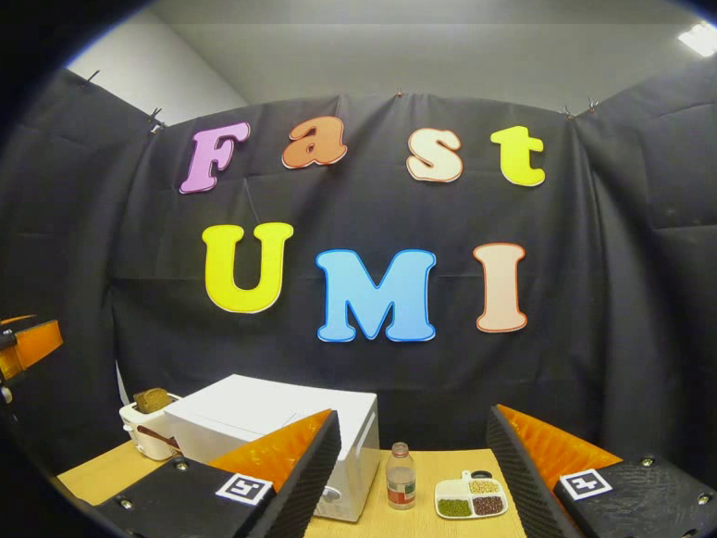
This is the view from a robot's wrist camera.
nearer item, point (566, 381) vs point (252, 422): point (252, 422)
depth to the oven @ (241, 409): 20 in
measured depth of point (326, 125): 36 in
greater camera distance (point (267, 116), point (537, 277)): point (267, 116)
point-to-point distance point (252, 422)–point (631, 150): 49 in
